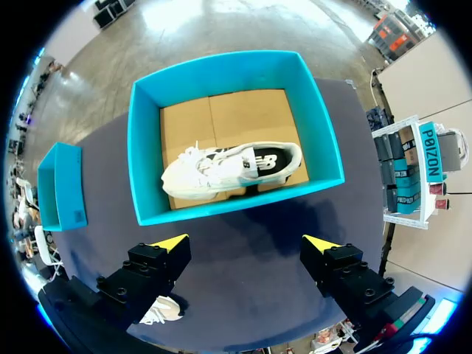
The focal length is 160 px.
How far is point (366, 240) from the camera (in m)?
0.388
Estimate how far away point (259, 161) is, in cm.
32.1
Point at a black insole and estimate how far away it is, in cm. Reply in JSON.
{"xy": [271, 158], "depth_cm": 31.9}
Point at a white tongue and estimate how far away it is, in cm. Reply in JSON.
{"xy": [238, 165], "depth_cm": 26.1}
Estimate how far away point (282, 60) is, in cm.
26.6
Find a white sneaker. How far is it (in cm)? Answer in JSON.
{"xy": [202, 173], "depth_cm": 27.3}
